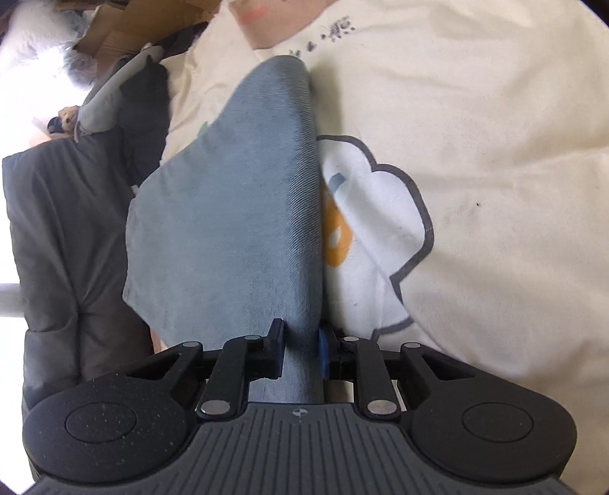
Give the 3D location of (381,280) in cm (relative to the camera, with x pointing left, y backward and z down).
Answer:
(-3.6, -12.4, 1.1)

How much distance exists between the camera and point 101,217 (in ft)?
1.837

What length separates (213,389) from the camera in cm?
6.1

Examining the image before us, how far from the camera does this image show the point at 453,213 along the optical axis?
0.319 ft

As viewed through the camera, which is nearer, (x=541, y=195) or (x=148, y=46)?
(x=541, y=195)

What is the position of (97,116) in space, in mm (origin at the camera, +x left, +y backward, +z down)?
(464, -453, -314)

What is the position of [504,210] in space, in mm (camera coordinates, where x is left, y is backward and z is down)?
(-72, -81, -16)

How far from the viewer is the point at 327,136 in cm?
14.8

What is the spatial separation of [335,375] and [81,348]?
2.549ft

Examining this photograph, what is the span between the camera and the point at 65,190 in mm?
510

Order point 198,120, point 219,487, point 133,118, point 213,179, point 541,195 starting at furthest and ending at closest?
point 133,118 → point 198,120 → point 213,179 → point 541,195 → point 219,487

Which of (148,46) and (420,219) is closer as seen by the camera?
(420,219)

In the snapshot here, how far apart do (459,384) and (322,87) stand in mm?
169

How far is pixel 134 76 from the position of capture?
40.6cm

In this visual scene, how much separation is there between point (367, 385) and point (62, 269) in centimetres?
76.8

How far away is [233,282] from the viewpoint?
19.3 cm

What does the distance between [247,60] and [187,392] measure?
0.290m

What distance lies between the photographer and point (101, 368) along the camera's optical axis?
55.8 centimetres

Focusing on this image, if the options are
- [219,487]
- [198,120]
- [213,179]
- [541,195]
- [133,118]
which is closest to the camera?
[219,487]

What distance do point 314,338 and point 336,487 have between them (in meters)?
0.087

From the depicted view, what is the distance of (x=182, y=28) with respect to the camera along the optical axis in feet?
1.581

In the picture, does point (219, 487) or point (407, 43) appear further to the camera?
point (407, 43)

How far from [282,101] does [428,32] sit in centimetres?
9.1
